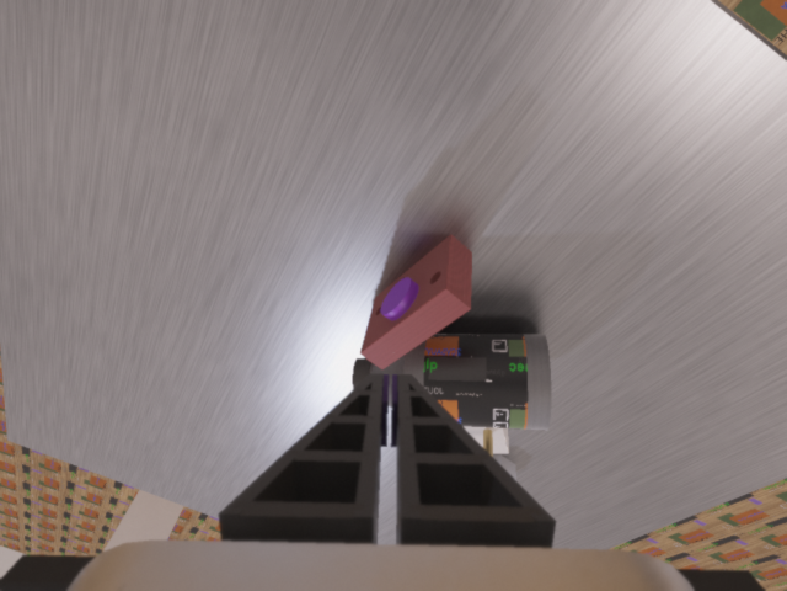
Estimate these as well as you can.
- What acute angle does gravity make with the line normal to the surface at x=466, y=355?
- 79 degrees.
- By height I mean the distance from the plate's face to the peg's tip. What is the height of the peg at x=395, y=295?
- 7 mm.
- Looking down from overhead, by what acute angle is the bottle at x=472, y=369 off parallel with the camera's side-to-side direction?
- 8 degrees.
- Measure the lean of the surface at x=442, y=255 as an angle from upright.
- 0 degrees.
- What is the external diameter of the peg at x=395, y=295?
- 30 mm.
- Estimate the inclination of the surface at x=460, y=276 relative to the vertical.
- 0 degrees.
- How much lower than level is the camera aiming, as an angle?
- 50 degrees.
